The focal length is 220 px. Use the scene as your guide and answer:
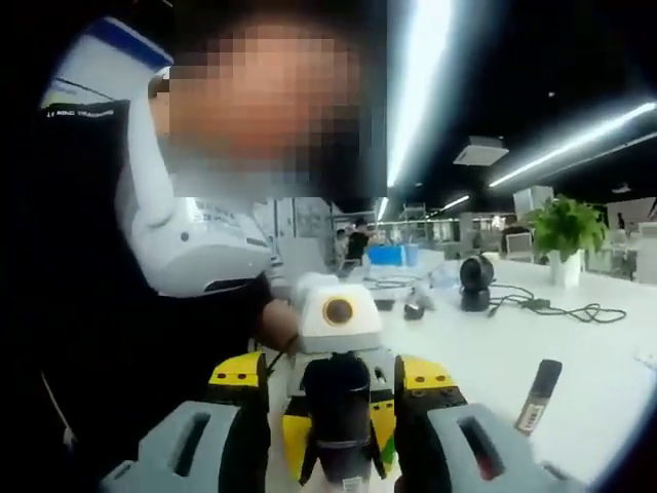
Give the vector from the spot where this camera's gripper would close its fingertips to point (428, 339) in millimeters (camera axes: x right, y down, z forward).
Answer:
(164, 114, 249)

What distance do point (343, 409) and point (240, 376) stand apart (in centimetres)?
4.6

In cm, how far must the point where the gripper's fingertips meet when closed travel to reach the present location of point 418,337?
32.4

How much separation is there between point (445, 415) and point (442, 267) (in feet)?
2.750

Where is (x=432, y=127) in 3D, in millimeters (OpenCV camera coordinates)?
(1503, -1997, 2835)

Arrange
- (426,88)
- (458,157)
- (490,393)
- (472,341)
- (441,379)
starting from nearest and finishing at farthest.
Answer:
(441,379)
(490,393)
(472,341)
(426,88)
(458,157)

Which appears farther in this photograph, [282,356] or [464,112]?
[464,112]

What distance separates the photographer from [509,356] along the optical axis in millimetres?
239

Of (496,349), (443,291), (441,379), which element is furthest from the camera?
(443,291)

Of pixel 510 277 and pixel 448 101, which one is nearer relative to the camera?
pixel 510 277

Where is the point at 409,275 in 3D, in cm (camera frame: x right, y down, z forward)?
(37.8, 12.3, 112.5)

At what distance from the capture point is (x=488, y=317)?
411mm

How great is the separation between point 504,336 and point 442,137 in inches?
148.99

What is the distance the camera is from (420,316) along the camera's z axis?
495mm

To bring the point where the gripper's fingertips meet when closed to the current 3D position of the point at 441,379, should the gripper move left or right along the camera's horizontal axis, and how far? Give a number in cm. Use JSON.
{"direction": "right", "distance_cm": 3.3}

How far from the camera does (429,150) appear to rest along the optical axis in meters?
3.574

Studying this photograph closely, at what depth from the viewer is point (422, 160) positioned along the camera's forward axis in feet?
13.151

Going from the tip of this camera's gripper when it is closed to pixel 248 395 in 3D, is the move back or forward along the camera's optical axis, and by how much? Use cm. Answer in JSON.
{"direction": "back", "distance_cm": 6.9}

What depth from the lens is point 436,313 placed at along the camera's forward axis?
510 millimetres

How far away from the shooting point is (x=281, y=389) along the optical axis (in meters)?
0.251

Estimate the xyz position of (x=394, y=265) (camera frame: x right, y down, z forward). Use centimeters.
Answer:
(39.4, 8.9, 149.6)

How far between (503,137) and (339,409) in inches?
166.52

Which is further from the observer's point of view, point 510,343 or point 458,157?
point 458,157

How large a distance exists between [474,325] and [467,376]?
20.6 cm

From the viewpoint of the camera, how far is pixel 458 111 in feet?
7.452

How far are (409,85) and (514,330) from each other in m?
2.618

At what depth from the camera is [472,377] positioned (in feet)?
0.736
